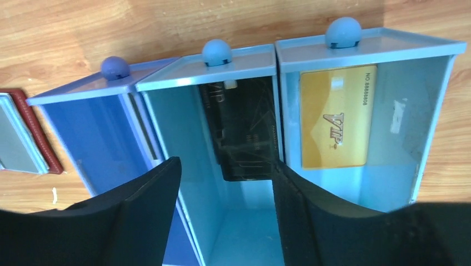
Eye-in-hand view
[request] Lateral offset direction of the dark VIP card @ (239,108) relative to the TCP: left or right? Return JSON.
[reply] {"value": "right"}
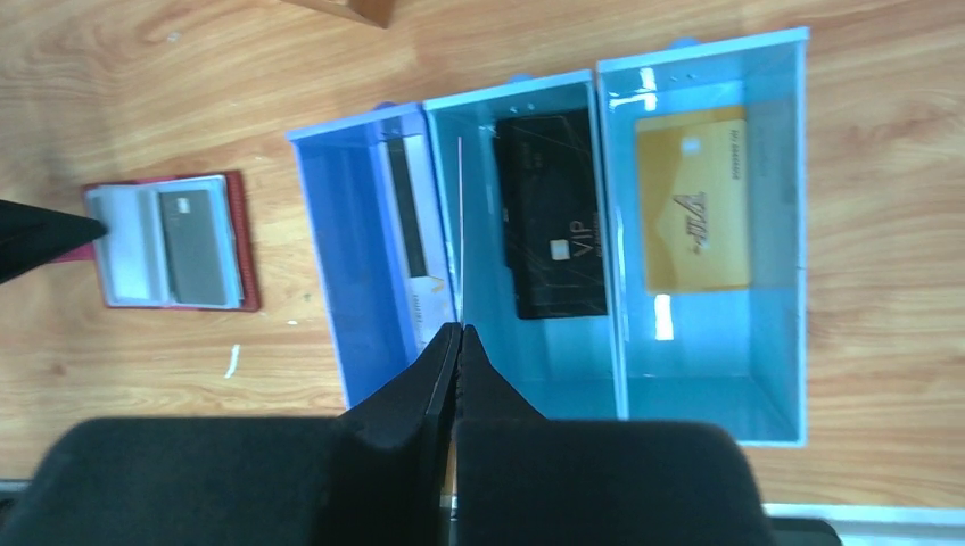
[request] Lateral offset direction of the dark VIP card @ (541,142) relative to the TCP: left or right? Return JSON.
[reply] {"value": "right"}
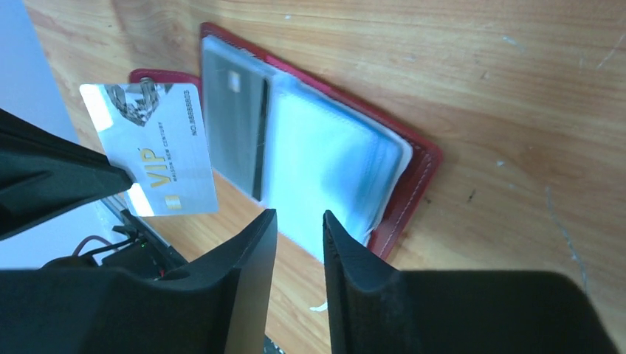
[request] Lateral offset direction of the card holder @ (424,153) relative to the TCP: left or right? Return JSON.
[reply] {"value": "right"}
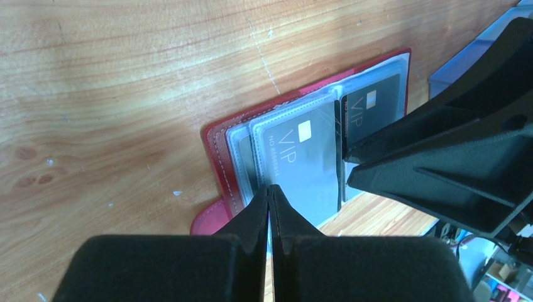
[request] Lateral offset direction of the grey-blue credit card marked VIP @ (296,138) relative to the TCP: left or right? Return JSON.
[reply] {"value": "right"}
